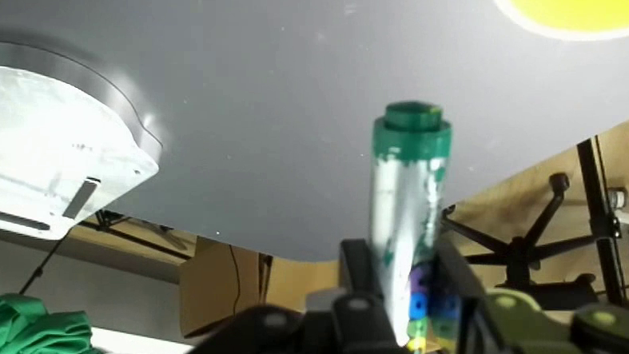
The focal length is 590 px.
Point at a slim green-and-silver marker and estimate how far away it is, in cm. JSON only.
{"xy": [408, 204], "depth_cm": 14.4}
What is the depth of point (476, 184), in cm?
50.9
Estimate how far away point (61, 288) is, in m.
2.50
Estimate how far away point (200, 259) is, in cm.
219.4
